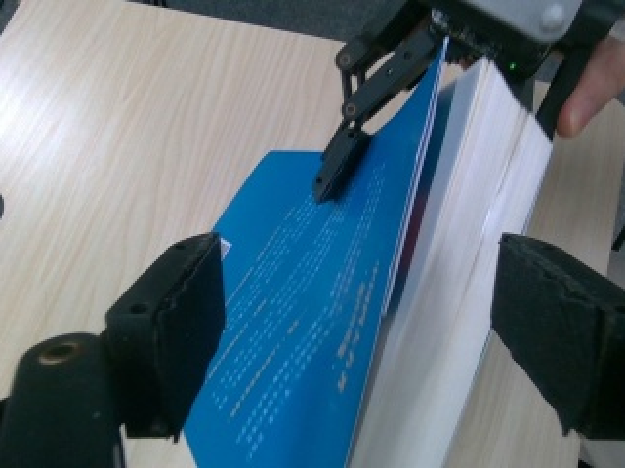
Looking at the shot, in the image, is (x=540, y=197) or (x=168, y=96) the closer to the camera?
(x=540, y=197)

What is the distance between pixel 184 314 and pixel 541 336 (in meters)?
0.07

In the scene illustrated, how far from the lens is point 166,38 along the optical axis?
0.42 m

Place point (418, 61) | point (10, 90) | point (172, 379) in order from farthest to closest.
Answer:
point (10, 90) > point (418, 61) > point (172, 379)

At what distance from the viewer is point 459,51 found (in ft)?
0.59

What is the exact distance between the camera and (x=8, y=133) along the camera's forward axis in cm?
40.2

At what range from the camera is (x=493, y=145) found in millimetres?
147

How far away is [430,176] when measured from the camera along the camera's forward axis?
0.15m

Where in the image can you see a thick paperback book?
(323,322)

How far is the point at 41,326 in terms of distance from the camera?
0.34 meters

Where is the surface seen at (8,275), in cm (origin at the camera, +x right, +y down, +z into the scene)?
(-25.7, 3.6, 35.9)

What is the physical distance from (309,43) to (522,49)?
26.8cm

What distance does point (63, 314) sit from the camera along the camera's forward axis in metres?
0.34

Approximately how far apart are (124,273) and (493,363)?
29.3 centimetres

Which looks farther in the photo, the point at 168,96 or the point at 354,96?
the point at 168,96

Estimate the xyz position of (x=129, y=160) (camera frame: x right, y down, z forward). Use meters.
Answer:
(-0.162, -0.065, 0.378)

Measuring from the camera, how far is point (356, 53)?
19.9 centimetres

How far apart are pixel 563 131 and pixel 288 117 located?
0.817 feet
